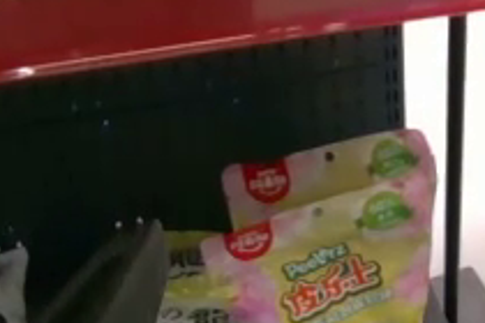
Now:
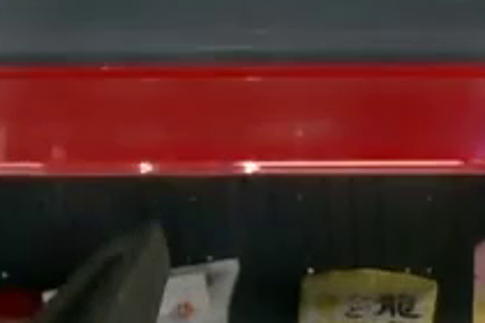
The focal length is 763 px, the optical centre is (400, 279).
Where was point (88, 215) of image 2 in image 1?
out of view
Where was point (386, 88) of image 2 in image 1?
out of view
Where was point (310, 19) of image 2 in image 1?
out of view
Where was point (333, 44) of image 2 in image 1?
out of view
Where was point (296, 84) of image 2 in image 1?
out of view
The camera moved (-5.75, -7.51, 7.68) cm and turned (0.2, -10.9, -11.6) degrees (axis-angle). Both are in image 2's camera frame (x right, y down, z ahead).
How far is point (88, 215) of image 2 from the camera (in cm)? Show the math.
In image 1: out of view, so can't triangulate
Estimated depth ≈ 73.8 cm
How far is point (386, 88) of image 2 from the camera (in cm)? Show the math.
In image 1: out of view, so can't triangulate
Estimated depth ≈ 27.3 cm
